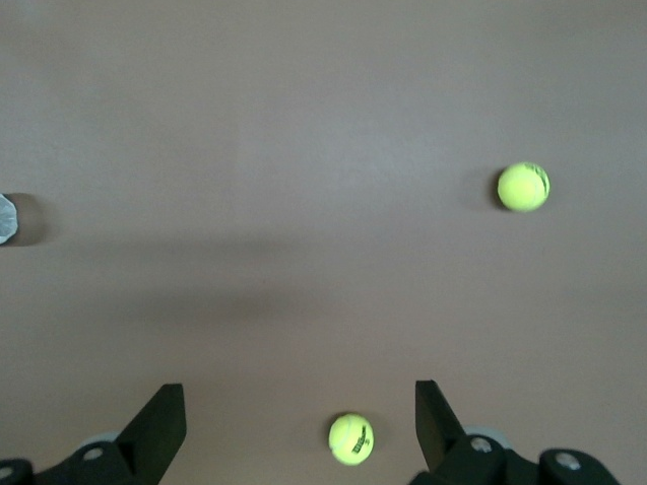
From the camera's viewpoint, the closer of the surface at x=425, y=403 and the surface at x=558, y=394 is the surface at x=425, y=403.
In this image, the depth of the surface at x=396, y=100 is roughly 56.7 centimetres.
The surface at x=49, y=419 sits 61.5 centimetres from the camera.
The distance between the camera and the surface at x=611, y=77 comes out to 57.0 centimetres.
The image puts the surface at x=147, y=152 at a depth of 56.8 centimetres.
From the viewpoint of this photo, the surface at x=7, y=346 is 59.8 centimetres away.
